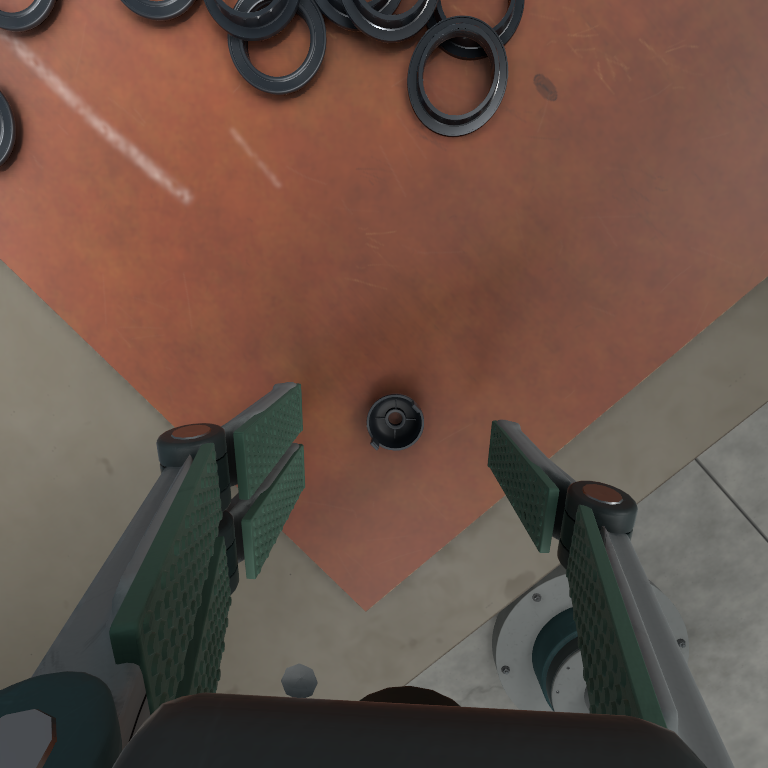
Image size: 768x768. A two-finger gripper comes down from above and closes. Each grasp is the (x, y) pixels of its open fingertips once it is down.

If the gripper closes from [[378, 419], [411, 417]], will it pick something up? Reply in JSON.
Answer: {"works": false, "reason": "too_narrow"}

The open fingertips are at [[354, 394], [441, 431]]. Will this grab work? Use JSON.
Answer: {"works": true}

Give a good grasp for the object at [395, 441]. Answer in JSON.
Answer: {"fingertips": [[350, 417], [439, 419]]}

